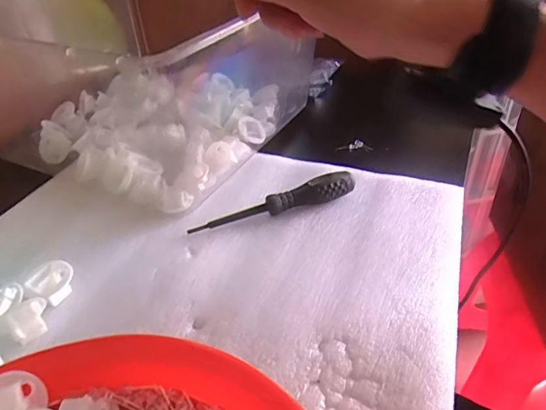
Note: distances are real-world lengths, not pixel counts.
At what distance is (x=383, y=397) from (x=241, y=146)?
0.280 m

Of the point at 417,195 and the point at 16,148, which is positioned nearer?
the point at 417,195

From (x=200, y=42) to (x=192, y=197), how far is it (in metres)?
0.135

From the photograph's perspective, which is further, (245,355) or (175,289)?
(175,289)

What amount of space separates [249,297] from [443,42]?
7.76 inches

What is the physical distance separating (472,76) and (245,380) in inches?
8.39

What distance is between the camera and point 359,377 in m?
0.255

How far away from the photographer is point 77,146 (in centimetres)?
45.5

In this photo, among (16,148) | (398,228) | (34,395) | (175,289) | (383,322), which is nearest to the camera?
(34,395)

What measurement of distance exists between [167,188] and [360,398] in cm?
23.6

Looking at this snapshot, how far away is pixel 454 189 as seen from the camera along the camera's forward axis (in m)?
0.393

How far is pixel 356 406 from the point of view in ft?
0.793

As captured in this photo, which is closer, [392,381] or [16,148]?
[392,381]

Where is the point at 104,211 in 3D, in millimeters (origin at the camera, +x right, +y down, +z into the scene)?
(-148, 6, 390)

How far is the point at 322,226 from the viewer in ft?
1.184

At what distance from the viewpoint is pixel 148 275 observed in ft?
1.071

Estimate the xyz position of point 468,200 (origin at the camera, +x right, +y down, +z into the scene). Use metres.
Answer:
(0.422, -0.011, 0.956)

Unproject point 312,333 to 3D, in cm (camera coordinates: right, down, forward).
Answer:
(2.5, 8.1, 27.9)

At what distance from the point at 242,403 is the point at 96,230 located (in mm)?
222

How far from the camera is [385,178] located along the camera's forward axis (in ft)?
1.358

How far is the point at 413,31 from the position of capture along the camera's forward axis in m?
0.241

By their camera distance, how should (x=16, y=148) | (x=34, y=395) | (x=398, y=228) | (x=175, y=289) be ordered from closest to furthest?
(x=34, y=395), (x=175, y=289), (x=398, y=228), (x=16, y=148)

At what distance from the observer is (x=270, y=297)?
302 mm
